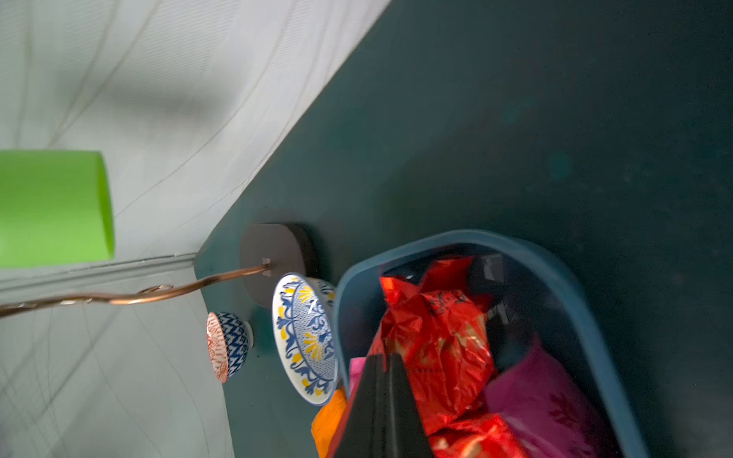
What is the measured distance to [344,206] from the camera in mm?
283

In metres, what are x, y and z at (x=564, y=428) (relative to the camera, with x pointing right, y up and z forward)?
(0.090, -0.085, 0.120)

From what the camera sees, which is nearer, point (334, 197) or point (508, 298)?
point (508, 298)

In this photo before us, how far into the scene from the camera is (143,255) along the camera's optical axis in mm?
643

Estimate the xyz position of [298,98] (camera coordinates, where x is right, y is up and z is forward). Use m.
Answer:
(-0.085, 0.152, 0.327)

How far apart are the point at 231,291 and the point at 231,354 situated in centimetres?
14.4

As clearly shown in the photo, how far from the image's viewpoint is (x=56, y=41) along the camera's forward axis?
207mm

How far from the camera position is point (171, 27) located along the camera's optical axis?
0.218 m

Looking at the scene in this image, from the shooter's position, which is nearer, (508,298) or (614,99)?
(614,99)

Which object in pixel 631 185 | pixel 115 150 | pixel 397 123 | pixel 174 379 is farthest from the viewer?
pixel 174 379

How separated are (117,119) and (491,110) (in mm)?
374

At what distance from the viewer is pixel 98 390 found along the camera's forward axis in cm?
56.1

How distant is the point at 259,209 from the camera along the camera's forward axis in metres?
0.428

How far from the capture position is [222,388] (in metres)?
0.697

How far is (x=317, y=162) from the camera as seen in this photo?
31.3cm

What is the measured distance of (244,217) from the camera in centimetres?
47.3

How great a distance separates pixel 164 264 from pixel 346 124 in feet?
2.263

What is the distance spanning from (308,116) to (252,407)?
1.679ft

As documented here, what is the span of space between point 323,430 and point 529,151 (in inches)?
12.79

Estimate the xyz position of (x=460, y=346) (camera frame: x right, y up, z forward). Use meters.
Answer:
(0.046, -0.053, 0.129)

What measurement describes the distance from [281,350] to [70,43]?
0.315 meters

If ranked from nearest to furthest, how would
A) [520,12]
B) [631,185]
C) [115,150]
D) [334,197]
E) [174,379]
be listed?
[631,185]
[520,12]
[334,197]
[115,150]
[174,379]

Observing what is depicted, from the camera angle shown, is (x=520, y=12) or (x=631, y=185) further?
(x=520, y=12)
